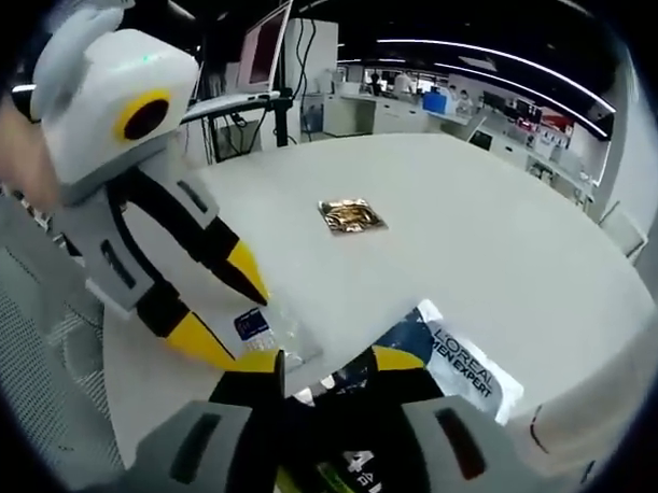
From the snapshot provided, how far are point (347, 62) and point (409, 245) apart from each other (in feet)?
18.64

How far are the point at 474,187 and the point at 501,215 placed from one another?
0.10 meters

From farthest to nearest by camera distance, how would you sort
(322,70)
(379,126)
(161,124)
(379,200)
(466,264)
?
(322,70) > (379,126) > (379,200) > (466,264) > (161,124)

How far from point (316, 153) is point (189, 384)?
45.9 centimetres

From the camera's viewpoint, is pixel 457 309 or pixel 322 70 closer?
pixel 457 309

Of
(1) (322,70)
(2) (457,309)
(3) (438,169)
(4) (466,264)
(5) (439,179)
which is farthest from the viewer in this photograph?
(1) (322,70)

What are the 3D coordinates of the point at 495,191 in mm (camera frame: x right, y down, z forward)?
(357, -120, 378)

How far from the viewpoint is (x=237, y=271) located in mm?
140

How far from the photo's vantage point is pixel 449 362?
126 millimetres

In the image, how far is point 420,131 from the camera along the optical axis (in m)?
2.21

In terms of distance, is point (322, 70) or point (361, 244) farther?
point (322, 70)

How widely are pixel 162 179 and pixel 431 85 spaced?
5.78 metres

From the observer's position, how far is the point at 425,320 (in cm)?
15.5

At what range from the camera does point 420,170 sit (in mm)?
410

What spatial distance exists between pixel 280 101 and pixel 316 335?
21.43 inches

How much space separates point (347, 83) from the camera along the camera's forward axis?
2924mm

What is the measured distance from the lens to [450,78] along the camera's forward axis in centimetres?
359.9

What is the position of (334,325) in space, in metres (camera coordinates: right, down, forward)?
(0.004, 0.056, 0.155)

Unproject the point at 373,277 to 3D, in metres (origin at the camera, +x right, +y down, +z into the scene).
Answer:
(0.038, 0.026, 0.192)

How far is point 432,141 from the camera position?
66.9cm

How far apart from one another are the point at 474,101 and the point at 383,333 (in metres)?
5.67

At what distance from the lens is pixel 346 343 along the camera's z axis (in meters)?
0.14

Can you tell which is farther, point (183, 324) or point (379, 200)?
point (379, 200)
